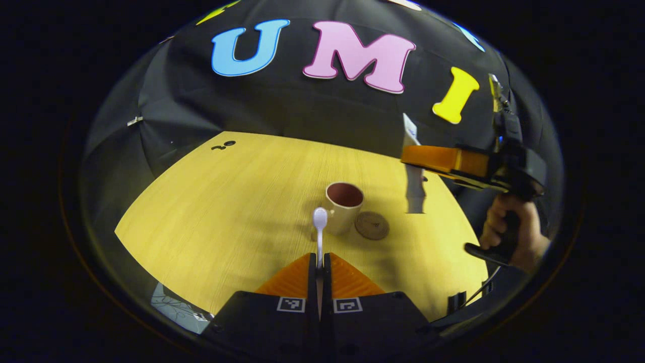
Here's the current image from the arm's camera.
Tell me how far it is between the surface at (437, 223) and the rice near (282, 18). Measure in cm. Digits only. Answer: Not in view.
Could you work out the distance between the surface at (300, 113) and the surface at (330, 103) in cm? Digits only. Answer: 12.9
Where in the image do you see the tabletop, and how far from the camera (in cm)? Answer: (211, 211), 31.5 cm
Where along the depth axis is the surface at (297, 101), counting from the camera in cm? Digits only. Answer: 52.7
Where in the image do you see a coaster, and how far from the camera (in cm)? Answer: (372, 225), 35.4 cm
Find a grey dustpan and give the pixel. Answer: Not in frame.
